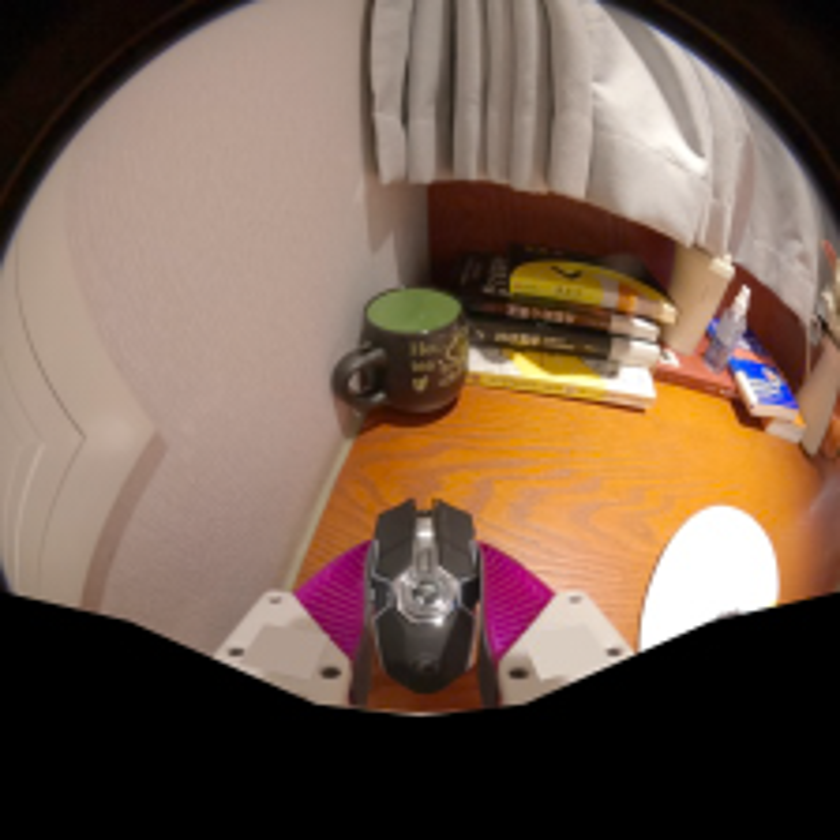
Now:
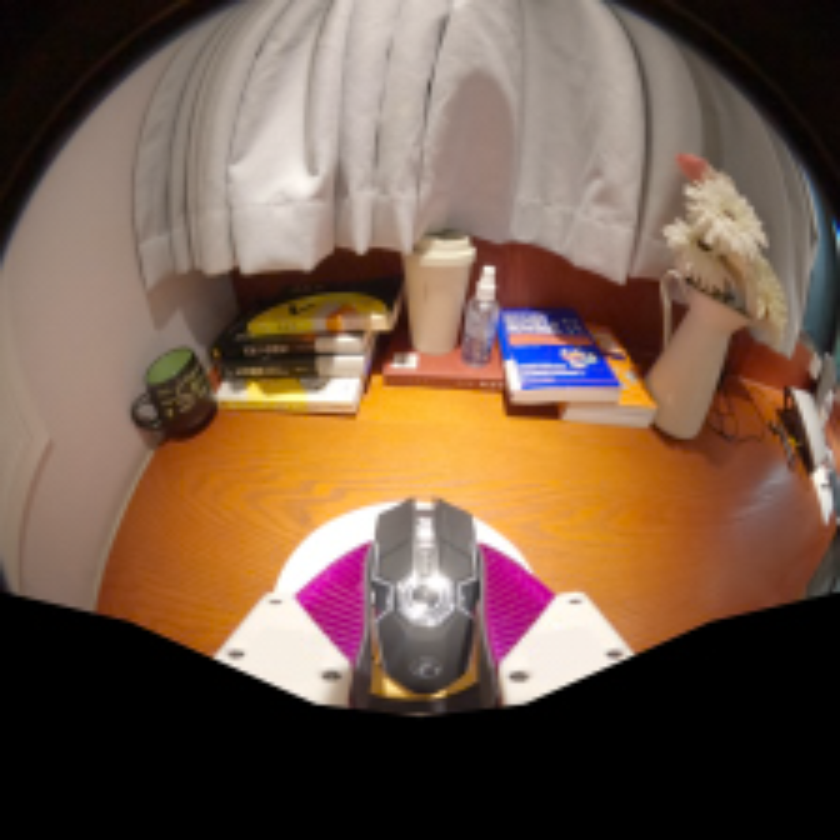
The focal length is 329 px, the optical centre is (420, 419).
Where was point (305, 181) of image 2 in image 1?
[691, 157]
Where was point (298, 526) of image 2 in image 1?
[644, 545]
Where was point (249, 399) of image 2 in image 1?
[521, 376]
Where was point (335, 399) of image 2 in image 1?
[635, 391]
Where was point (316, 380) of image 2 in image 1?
[605, 365]
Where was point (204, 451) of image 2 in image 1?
[467, 446]
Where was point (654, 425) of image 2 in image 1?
[798, 442]
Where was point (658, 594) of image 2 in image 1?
out of view
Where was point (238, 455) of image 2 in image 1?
[530, 454]
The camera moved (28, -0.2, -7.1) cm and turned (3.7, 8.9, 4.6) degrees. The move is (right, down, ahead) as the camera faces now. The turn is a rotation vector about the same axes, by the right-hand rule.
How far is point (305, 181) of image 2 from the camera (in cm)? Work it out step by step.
In image 1: (691, 157)
Lens distortion: too large to triangulate
Depth ≈ 22.1 cm
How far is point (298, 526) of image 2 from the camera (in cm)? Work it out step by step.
In image 1: (644, 545)
Lens distortion: too large to triangulate
Depth ≈ 29.5 cm
